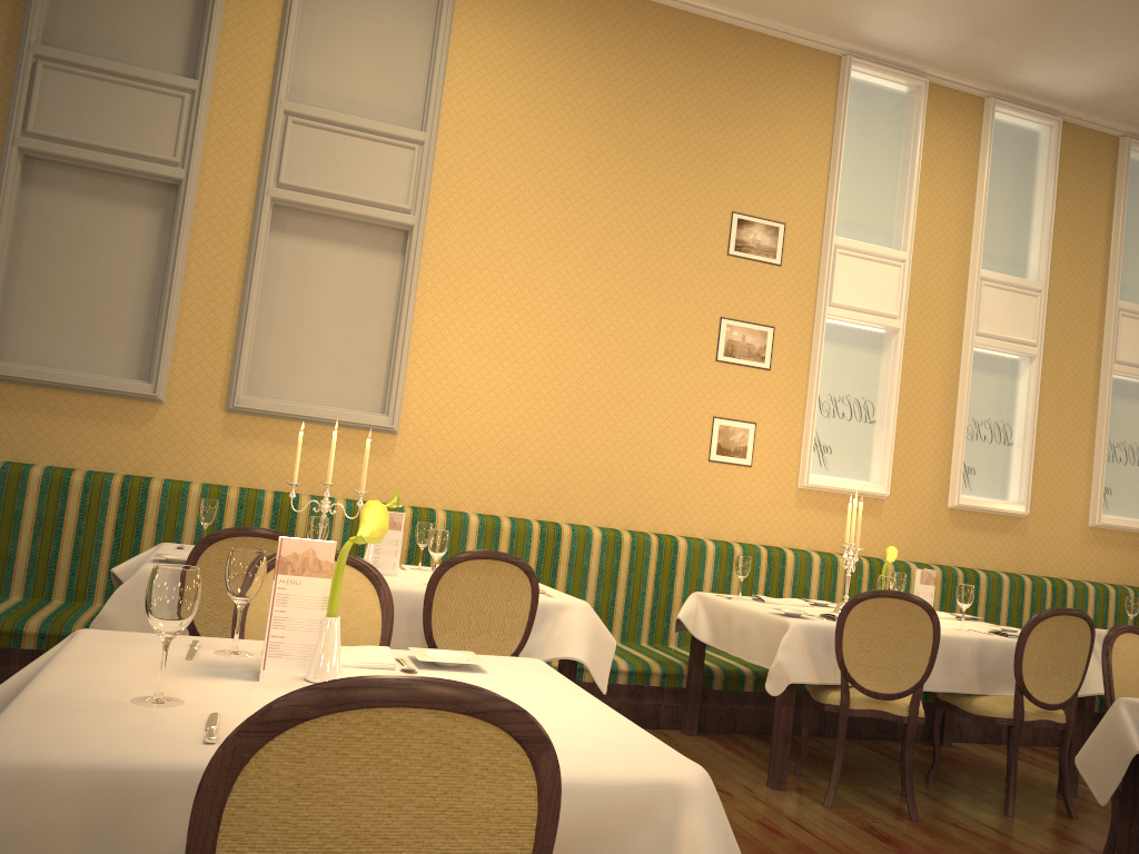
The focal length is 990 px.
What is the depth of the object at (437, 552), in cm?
410.1
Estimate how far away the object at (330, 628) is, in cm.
196.4
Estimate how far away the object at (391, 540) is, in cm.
429.7
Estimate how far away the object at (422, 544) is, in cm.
472.0
